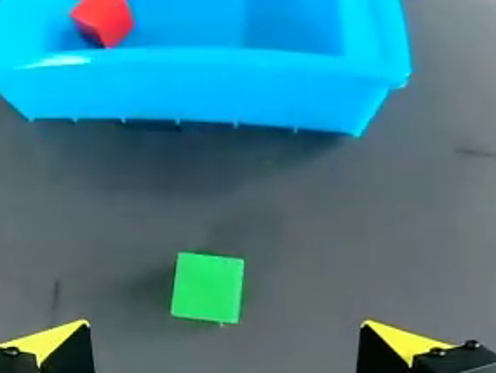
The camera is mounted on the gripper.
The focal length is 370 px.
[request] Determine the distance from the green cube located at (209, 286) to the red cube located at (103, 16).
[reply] About 7.1 inches
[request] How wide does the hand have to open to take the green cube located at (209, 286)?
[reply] About 1.2 inches
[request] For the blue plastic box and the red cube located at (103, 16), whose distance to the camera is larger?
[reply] The red cube
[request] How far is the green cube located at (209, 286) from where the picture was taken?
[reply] About 6.4 inches
